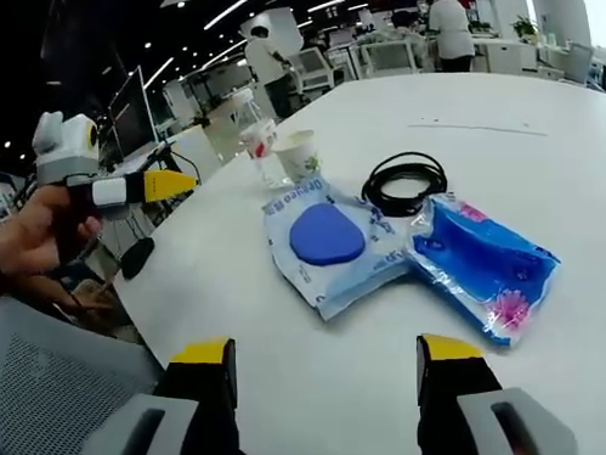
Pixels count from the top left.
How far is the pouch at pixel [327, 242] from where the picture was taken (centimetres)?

~27.7 cm.

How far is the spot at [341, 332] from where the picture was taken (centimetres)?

~20.2 cm.

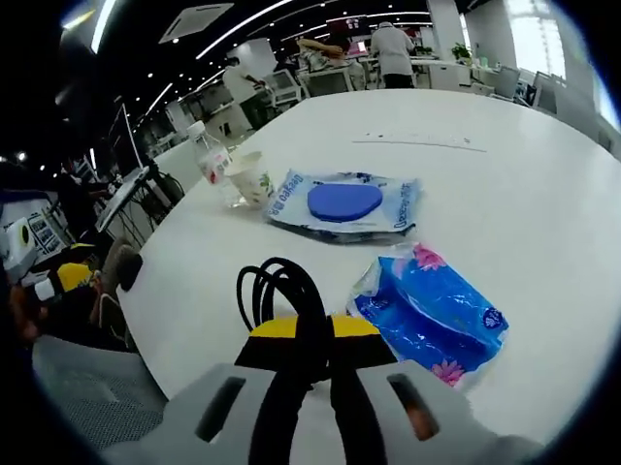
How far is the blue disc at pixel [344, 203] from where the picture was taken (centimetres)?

~26.5 cm.

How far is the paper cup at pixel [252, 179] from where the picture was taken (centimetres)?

~29.7 cm.

